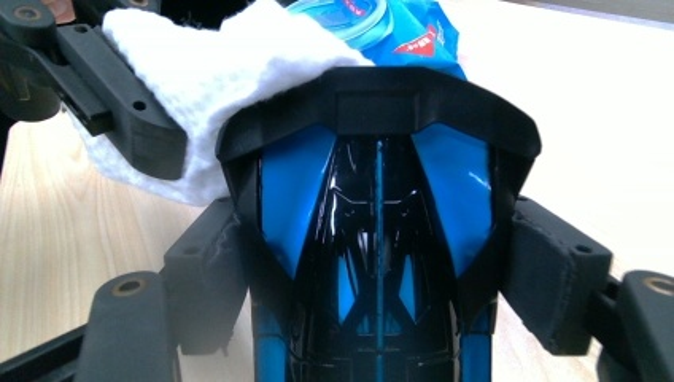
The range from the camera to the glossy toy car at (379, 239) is 0.074 metres.
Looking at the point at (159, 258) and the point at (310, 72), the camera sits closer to the point at (310, 72).
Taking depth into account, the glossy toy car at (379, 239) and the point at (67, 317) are 0.234 metres apart.
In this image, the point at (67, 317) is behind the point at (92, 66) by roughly 0.131 metres.
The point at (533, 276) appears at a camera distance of 0.072 metres.
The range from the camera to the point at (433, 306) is 0.075 metres.
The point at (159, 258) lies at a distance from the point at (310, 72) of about 0.213 metres.
